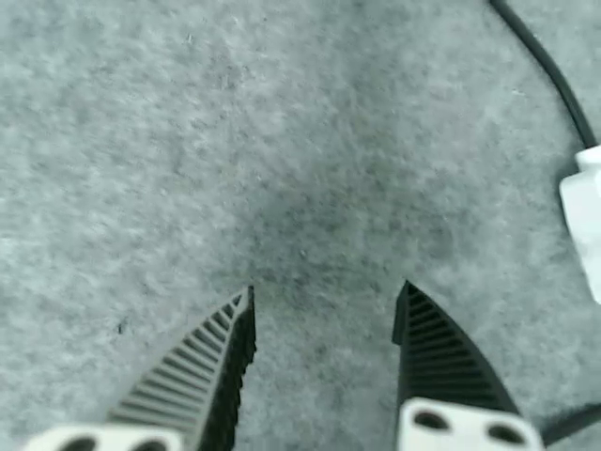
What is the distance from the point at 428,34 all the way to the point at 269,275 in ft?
0.36

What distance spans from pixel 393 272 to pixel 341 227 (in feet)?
0.09

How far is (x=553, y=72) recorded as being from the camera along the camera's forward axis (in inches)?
6.45

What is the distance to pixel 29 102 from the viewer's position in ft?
0.49

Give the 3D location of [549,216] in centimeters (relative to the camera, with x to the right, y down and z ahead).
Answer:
(9.6, -0.3, 16.3)

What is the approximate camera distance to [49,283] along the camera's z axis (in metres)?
0.15

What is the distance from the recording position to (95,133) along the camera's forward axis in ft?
0.50

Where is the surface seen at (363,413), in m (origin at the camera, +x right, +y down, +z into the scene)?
(0.024, 0.068, 0.155)

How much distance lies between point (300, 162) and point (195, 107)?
4.3 centimetres

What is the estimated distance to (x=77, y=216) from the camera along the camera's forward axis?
0.491ft

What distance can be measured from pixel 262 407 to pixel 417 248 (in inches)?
3.17

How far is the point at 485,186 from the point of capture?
162 millimetres

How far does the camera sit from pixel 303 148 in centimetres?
15.7

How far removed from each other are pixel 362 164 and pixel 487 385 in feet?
0.30

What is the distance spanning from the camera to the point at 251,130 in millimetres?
155

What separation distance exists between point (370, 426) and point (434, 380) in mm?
79

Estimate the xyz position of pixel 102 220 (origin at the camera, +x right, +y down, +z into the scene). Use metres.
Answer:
(-0.069, -0.002, 0.150)

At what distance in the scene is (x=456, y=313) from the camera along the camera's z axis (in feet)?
0.52

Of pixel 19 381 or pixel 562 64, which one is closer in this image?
pixel 19 381
